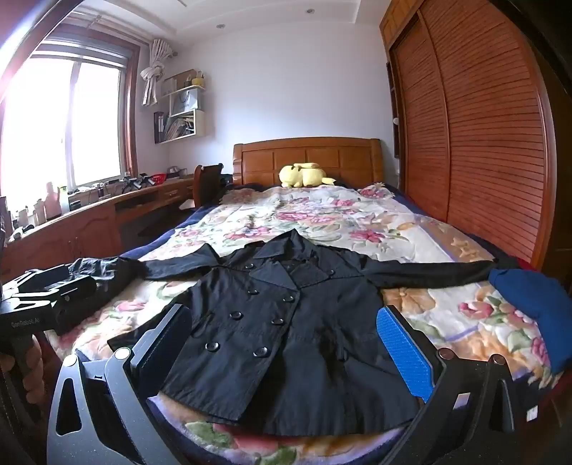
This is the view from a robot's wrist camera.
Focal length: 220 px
First claim: the yellow plush toy is nearer the camera than the large black button seen at (261, 352). Second claim: the large black button seen at (261, 352) is nearer the camera than the yellow plush toy. Which is true, the second claim or the first claim?
the second claim

Suppose the yellow plush toy and the large black button seen at (261, 352) were shifted, keeping their distances from the camera, so it looked straight through both. Which would be in front, the large black button seen at (261, 352) or the yellow plush toy?
the large black button

If a printer prints this photo starting from its top edge, which of the large black button seen at (261, 352) or the yellow plush toy gets printed first?
the yellow plush toy

